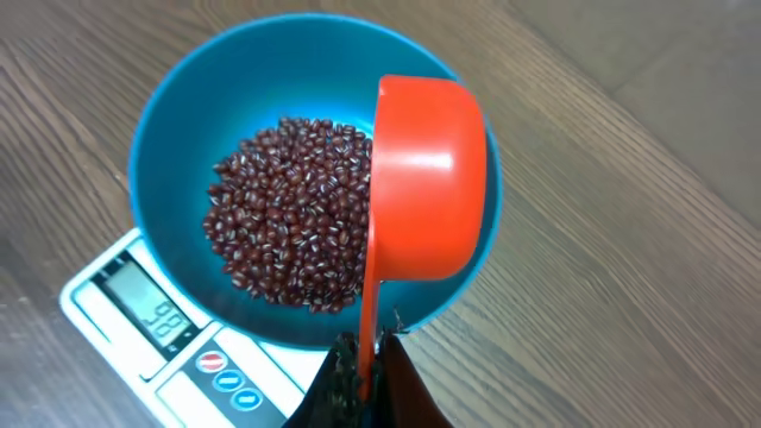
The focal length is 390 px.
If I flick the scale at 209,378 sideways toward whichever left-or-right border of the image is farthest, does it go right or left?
right
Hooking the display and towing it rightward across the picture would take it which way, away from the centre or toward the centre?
toward the centre
